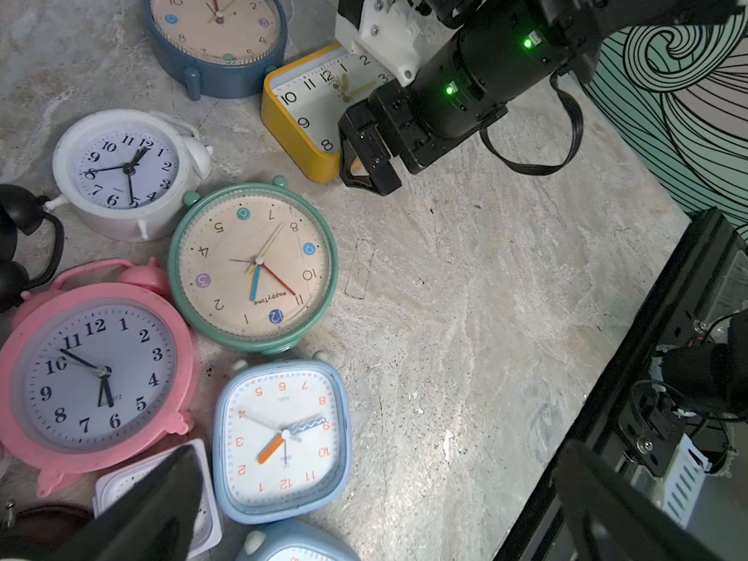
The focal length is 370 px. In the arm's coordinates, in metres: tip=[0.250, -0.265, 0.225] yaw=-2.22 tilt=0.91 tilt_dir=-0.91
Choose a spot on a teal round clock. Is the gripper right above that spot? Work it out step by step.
Teal round clock: pixel (253, 265)
Where the gripper would land: (295, 426)
Error right in the picture ≈ -0.042 m
Error up in the picture ≈ 0.106 m
Picture right, in the arm's axes = (cos(yaw), sin(yaw)) = (cos(-2.22), sin(-2.22)) = (-0.605, -0.797)
Picture up, in the arm's axes = (-sin(yaw), cos(yaw)) = (0.797, -0.605)
Move = error right × picture right + error up × picture up = -0.042 × (-0.605, -0.797) + 0.106 × (0.797, -0.605) = (0.110, -0.031) m
Goal = tip + move = (0.250, -0.265) + (0.110, -0.031) = (0.360, -0.296) m
Length of the move = √(0.110² + (-0.031)²) = 0.114 m
Lined up (within 0.02 m)? 0.114 ≥ 0.02, so no
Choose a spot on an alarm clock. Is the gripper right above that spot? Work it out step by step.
Alarm clock: pixel (95, 373)
Where the gripper would land: (295, 426)
Error right in the picture ≈ -0.128 m
Error up in the picture ≈ 0.030 m
Picture right, in the arm's axes = (cos(yaw), sin(yaw)) = (cos(-2.22), sin(-2.22)) = (-0.605, -0.797)
Picture up, in the arm's axes = (-sin(yaw), cos(yaw)) = (0.797, -0.605)
Move = error right × picture right + error up × picture up = -0.128 × (-0.605, -0.797) + 0.030 × (0.797, -0.605) = (0.101, 0.084) m
Goal = tip + move = (0.250, -0.265) + (0.101, 0.084) = (0.351, -0.181) m
Length of the move = √(0.101² + 0.084²) = 0.131 m
Lined up (within 0.02 m)? 0.131 ≥ 0.02, so no
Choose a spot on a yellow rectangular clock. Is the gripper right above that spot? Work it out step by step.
Yellow rectangular clock: pixel (308, 91)
Where the gripper would land: (295, 426)
Error right in the picture ≈ -0.013 m (measured in the arm's xy plane; from this camera angle, the point appears right of the landing spot)
Error up in the picture ≈ 0.265 m
Picture right, in the arm's axes = (cos(yaw), sin(yaw)) = (cos(-2.22), sin(-2.22)) = (-0.605, -0.797)
Picture up, in the arm's axes = (-sin(yaw), cos(yaw)) = (0.797, -0.605)
Move = error right × picture right + error up × picture up = -0.013 × (-0.605, -0.797) + 0.265 × (0.797, -0.605) = (0.219, -0.150) m
Goal = tip + move = (0.250, -0.265) + (0.219, -0.150) = (0.469, -0.415) m
Length of the move = √(0.219² + (-0.150)²) = 0.265 m
Lined up (within 0.02 m)? 0.265 ≥ 0.02, so no
